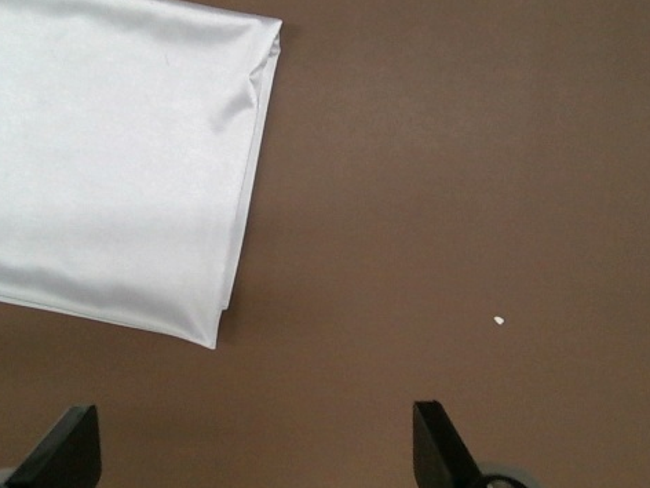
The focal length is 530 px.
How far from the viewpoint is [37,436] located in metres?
0.59

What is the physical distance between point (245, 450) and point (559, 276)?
1.284ft

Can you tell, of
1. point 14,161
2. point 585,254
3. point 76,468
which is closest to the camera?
point 76,468

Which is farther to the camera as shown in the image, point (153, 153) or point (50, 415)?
point (50, 415)

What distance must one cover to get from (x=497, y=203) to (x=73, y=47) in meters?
0.47

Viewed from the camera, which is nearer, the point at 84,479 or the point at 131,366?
the point at 84,479

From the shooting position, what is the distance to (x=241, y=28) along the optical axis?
0.52m

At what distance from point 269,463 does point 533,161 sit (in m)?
0.44

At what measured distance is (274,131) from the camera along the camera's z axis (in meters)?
0.55

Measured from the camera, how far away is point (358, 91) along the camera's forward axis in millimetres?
548

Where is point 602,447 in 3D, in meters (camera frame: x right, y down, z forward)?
(0.304, 0.223, 0.614)

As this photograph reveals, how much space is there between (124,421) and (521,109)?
545 millimetres

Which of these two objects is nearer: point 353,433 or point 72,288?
point 72,288

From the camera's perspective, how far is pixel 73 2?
0.52m

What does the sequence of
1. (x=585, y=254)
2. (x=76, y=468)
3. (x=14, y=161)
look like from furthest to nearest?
(x=585, y=254) > (x=14, y=161) > (x=76, y=468)

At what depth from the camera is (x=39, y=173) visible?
1.779 feet

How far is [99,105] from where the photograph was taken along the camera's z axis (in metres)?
0.54

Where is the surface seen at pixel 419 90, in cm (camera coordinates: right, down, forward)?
(9.7, -16.0, 55.0)

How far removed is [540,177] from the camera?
1.865 feet

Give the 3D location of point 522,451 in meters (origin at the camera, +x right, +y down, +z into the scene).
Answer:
(0.217, 0.228, 0.612)

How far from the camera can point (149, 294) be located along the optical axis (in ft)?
1.84

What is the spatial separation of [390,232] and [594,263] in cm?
22.0

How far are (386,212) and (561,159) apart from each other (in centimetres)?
19.1
